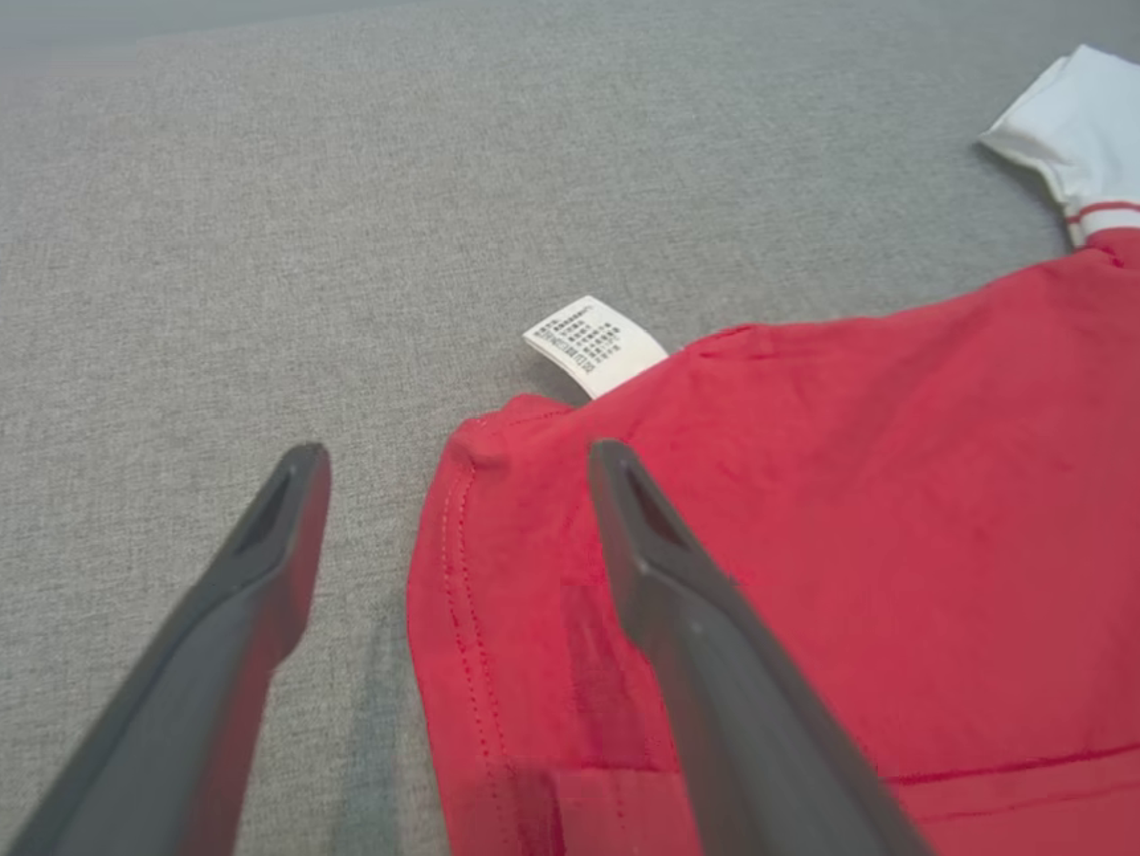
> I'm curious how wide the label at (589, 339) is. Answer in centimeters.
2.9 cm
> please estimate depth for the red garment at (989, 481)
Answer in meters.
0.176 m
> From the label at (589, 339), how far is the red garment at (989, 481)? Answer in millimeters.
116 mm
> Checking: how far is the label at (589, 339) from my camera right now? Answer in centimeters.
18.3 cm
